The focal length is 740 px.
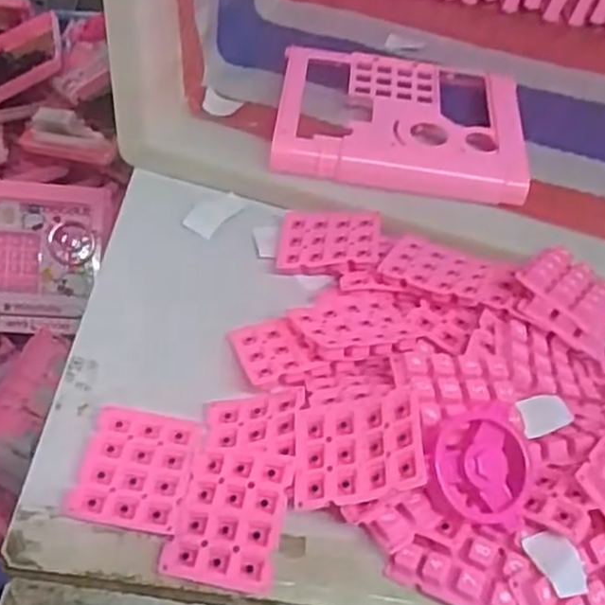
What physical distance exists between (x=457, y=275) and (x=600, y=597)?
0.586 ft

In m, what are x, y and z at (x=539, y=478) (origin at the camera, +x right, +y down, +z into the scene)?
(0.109, 0.082, 0.344)

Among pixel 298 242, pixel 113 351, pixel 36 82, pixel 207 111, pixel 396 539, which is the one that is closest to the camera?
pixel 396 539

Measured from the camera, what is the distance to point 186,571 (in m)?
0.313

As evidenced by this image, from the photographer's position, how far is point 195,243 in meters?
0.456

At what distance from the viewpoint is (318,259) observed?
0.432 m

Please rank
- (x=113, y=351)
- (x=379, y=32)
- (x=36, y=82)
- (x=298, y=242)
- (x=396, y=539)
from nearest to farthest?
(x=396, y=539), (x=113, y=351), (x=298, y=242), (x=379, y=32), (x=36, y=82)

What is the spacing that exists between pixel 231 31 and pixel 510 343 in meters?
0.333

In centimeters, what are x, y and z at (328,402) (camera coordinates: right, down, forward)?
(1.2, 4.8, 35.2)

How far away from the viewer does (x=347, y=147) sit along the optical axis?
465 millimetres

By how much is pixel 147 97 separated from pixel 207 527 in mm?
275

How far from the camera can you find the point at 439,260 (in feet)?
1.410

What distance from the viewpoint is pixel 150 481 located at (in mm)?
340

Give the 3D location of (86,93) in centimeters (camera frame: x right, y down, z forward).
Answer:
(-25.8, -25.0, 87.3)

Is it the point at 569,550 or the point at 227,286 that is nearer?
the point at 569,550

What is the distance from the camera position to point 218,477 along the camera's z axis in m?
0.334

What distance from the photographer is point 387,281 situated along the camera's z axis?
16.41 inches

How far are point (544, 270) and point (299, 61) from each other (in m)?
0.239

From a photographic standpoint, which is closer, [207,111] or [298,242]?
[298,242]

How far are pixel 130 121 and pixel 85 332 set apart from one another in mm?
150

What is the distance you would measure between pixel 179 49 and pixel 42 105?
19.31 inches

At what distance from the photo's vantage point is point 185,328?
41.7 cm
